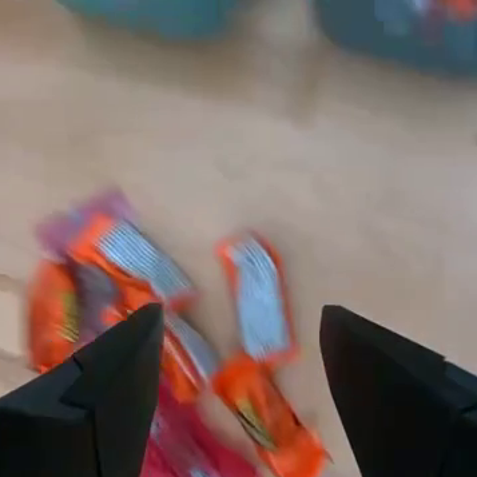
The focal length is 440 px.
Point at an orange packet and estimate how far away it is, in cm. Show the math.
Position in the image: (289, 448)
Edges: (250, 436), (289, 408)
Apparent size = sqrt((289 - 250)**2 + (436 - 408)**2) = 48 px
Real size ~ 2.7 cm
Depth = focal length * real size / apparent size = 440 * 2.7 / 48 = 24.8 cm
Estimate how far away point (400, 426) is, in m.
0.072
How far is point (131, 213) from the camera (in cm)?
27.0
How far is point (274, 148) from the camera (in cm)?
25.5
